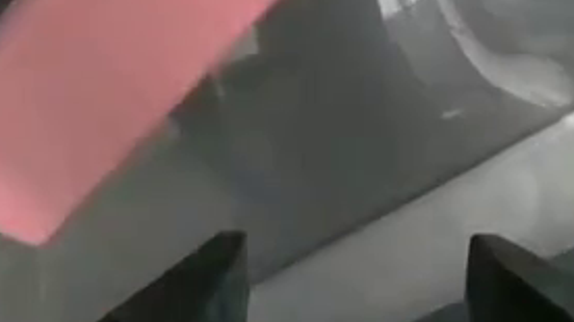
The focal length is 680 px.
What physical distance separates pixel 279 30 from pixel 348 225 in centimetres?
5.0

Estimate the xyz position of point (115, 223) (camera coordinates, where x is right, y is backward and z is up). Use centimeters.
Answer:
(-3.4, -13.4, -1.2)

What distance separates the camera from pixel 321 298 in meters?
0.159

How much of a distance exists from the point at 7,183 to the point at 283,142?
5.0 centimetres

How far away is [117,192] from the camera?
12.9 centimetres

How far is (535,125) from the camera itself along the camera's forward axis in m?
0.138

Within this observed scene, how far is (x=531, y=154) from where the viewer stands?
0.143 m

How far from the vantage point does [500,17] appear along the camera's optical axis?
120mm

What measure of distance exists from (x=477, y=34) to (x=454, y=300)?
0.075m

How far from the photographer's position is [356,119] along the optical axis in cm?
12.9

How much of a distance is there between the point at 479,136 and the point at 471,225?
0.084 ft

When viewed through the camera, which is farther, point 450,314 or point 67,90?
point 450,314

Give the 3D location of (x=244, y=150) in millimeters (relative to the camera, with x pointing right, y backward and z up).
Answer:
(-8, -128, 2)

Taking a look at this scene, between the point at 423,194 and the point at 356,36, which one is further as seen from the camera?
the point at 423,194

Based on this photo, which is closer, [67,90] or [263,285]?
[67,90]

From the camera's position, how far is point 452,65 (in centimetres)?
12.5

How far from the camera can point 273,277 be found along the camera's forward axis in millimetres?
152

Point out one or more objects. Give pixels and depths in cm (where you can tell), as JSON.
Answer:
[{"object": "pink block", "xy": [142, 1]}, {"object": "grey tray", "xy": [460, 161], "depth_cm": 14.0}]
